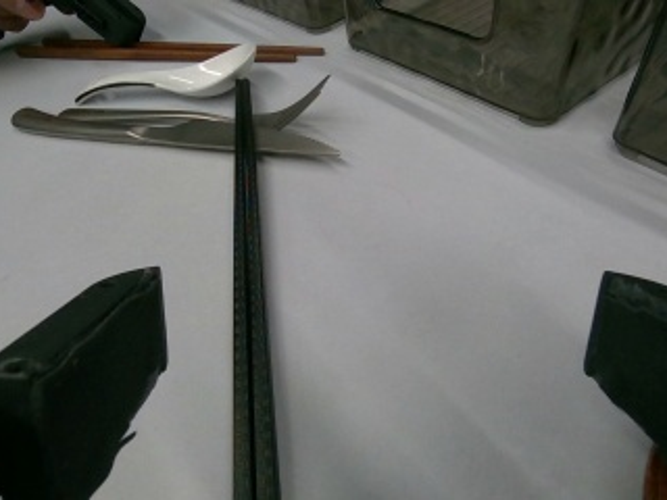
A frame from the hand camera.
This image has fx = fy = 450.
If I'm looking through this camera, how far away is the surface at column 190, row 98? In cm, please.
Around 28.1 centimeters.
